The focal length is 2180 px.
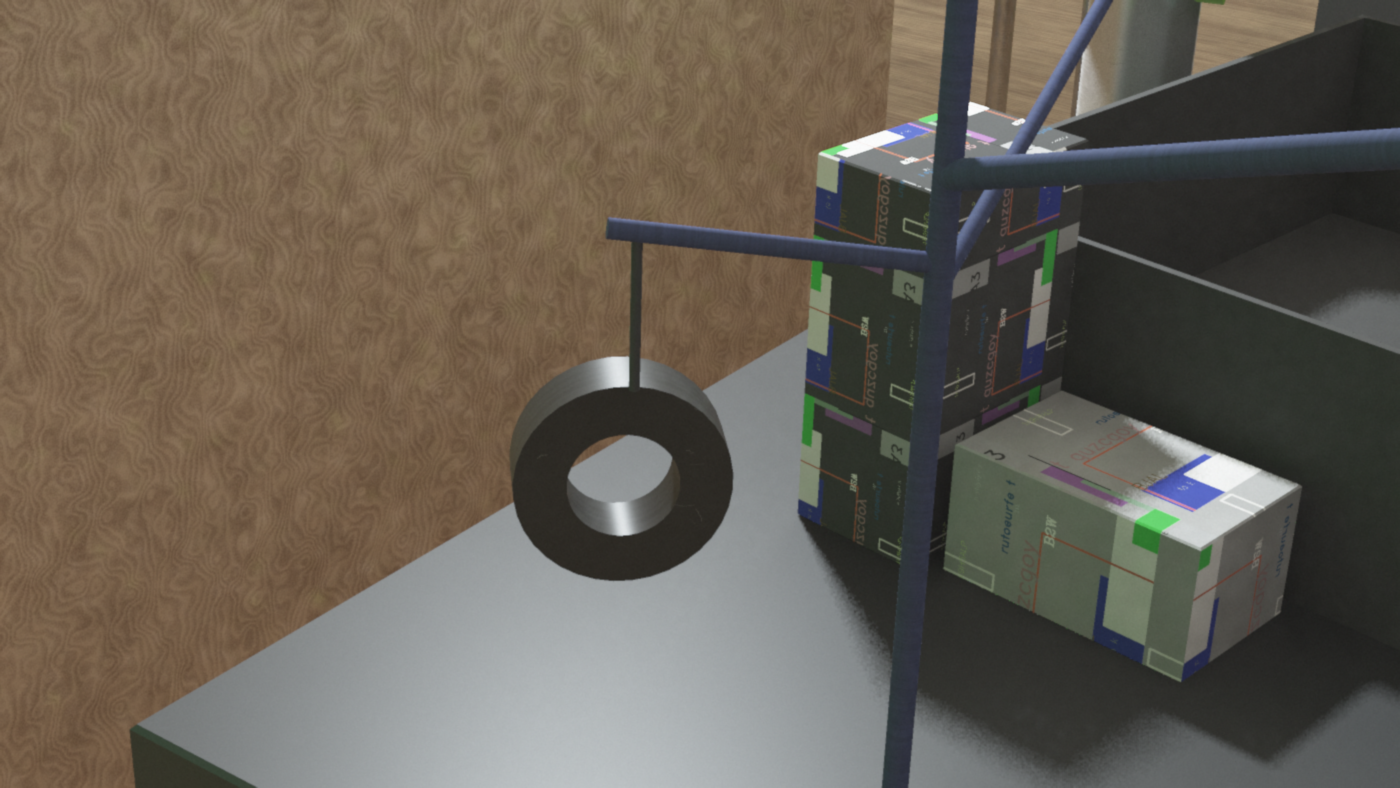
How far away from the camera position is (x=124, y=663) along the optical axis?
1.117 metres

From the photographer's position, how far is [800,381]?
1.054m

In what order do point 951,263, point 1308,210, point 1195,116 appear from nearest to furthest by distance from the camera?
point 951,263, point 1195,116, point 1308,210

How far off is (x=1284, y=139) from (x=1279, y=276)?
72.5 centimetres

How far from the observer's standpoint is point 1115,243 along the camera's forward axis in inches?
43.67

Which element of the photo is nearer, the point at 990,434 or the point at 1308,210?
the point at 990,434

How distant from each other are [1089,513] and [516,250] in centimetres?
54.2

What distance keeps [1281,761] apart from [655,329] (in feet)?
2.362

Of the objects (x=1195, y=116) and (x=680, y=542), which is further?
(x=1195, y=116)

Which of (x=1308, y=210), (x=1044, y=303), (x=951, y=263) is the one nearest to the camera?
(x=951, y=263)

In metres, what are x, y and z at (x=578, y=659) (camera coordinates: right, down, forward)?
(-0.046, 0.101, 0.830)

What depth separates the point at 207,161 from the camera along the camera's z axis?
1.066 metres

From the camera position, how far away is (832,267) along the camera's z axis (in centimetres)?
87.6

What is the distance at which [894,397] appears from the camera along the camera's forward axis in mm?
873

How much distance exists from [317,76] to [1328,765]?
2.002 ft

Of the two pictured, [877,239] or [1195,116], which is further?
[1195,116]

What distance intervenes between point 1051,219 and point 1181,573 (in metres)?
0.161

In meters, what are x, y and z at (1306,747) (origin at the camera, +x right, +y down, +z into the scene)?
(0.220, 0.128, 0.793)

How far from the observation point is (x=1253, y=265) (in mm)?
1195

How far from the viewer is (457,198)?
1.233 meters

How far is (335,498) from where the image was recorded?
3.999 feet

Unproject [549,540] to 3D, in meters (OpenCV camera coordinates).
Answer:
(-0.043, 0.041, 0.616)

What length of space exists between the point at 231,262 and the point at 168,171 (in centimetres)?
6.9
